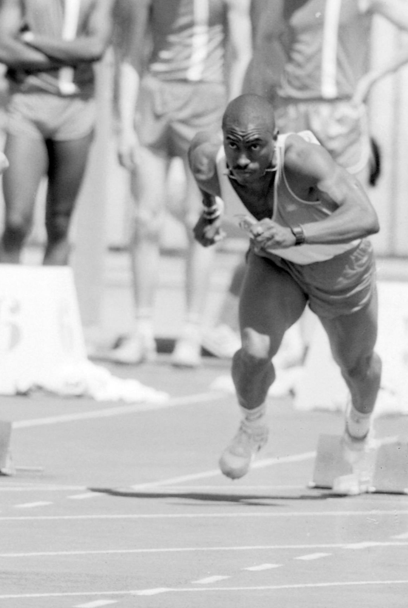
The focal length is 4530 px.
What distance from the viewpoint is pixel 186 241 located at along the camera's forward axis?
3102 cm

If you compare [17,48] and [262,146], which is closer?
[262,146]

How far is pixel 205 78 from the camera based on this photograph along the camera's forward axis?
25.9m

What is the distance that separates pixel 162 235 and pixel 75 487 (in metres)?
16.0

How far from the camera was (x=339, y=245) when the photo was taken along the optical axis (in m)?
17.5

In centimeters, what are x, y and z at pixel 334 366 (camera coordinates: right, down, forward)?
(68, 32, 2363)

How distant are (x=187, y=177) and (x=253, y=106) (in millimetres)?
9816

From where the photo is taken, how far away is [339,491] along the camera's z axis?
59.3 feet

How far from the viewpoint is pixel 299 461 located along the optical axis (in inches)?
796

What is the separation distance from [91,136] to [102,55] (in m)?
0.56

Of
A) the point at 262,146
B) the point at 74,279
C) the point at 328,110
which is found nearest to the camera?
the point at 262,146

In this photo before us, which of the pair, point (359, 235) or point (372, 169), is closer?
point (359, 235)

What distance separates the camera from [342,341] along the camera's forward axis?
59.3 ft

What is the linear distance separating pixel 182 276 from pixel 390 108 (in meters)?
2.01

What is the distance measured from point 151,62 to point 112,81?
4.43 meters

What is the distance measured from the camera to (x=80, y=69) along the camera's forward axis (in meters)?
25.8

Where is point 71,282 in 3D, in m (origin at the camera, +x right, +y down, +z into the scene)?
(-0.74, -0.12, 25.34)

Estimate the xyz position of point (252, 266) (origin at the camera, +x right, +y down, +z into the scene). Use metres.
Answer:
(0.19, -0.15, 17.91)

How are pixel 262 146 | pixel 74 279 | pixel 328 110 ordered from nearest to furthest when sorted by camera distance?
pixel 262 146
pixel 328 110
pixel 74 279

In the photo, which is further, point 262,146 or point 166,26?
point 166,26

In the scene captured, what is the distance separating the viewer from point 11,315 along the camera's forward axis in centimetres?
2486

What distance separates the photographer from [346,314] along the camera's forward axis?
17.9 m

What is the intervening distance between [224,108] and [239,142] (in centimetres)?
887
